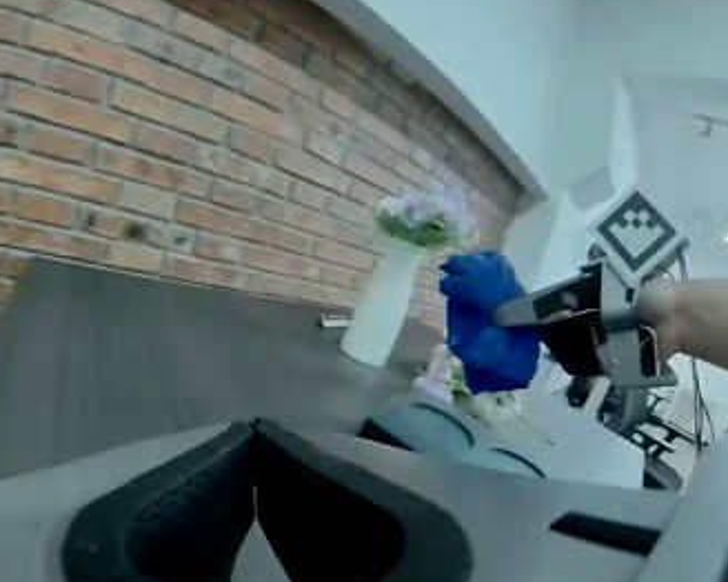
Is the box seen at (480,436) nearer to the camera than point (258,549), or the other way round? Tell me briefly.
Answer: Going with point (258,549).
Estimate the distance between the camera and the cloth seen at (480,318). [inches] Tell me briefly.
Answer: Roughly 14.2 inches from the viewpoint.
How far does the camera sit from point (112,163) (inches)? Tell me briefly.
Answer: The camera is 17.7 inches from point (112,163).
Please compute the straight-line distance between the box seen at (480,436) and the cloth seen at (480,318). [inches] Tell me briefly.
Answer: They're about 5.2 inches apart.
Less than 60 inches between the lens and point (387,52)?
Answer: Yes.
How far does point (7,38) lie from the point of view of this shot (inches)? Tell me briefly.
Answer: About 9.5 inches.
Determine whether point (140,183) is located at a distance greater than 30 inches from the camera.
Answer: No.
